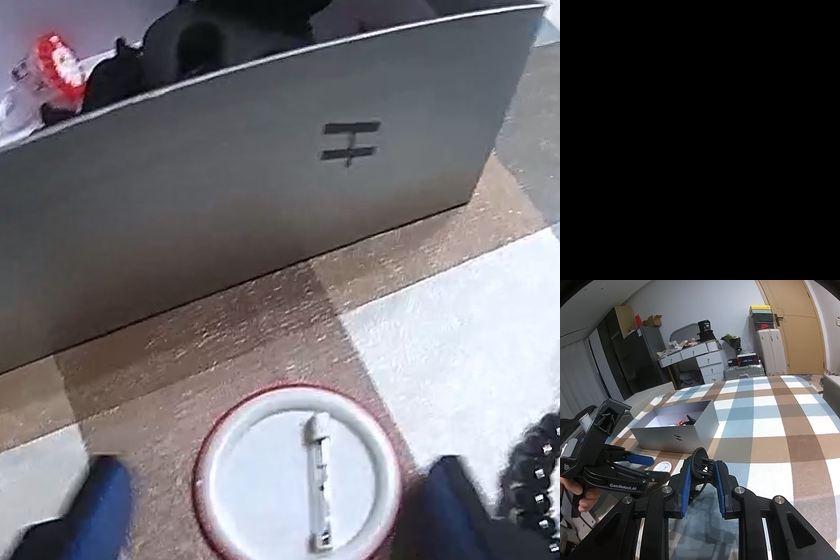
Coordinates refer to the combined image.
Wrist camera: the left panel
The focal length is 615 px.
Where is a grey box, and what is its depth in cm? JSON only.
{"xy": [117, 194], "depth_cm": 9.8}
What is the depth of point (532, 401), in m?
0.130
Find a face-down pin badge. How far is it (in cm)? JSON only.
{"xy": [302, 483], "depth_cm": 12.0}
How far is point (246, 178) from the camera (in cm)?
10.8
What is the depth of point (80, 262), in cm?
10.9
